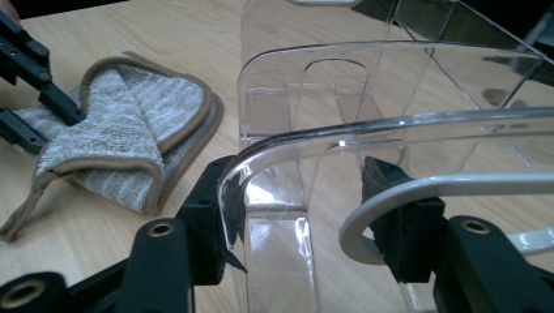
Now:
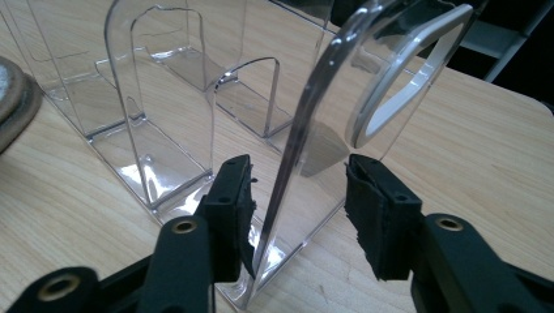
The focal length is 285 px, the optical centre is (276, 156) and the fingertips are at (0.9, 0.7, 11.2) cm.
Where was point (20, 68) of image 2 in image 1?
[211, 90]
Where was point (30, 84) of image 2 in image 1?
[217, 102]
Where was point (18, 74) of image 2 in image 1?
[209, 95]
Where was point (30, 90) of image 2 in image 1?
[217, 107]
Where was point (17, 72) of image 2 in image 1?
[209, 93]
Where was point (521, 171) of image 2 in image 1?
out of view
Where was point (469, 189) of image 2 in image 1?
out of view
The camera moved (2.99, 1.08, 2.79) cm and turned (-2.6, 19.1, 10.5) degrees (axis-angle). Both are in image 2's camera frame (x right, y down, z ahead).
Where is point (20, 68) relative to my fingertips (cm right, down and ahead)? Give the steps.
Match in image 1: (211, 90)
Lens distortion: small
Without the rotation = (211, 90) rotated by (2.6, -19.1, -10.5) degrees = (82, 90)
Disparity in x = 82 - 20 = 62 px
Pixels from centre = 82 - 276 = -194 px
Depth = (focal length * move right - pixels from centre * move ahead) / disparity = (285 * 2.99 - (-194) * 2.79) / 62 = (852.15 - (-541.26)) / 62 = 1393.41 / 62 = 22.5 cm
Right of the camera: about -20.4 cm
Down from the camera: about -7.0 cm
Offset = (right, down, depth) - fingertips = (-20.4, -7.0, 22.5) - (0.9, 0.7, 11.2) = (-21.3, -7.7, 11.3) cm
Between the fingers? no
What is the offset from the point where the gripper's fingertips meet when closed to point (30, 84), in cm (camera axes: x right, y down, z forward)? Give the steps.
Match in image 1: (217, 102)
Lens distortion: small
Without the rotation = (217, 102) rotated by (2.6, -19.1, -10.5) degrees = (93, 103)
Disparity in x = 93 - 30 = 63 px
Pixels from centre = 93 - 276 = -183 px
Depth = (focal length * move right - pixels from centre * move ahead) / disparity = (285 * 2.99 - (-183) * 2.79) / 63 = (852.15 - (-510.57)) / 63 = 1362.72 / 63 = 21.6 cm
Right of the camera: about -18.8 cm
Down from the camera: about -5.5 cm
Offset = (right, down, depth) - fingertips = (-18.8, -5.5, 21.6) - (0.9, 0.7, 11.2) = (-19.7, -6.2, 10.4) cm
Between the fingers? no
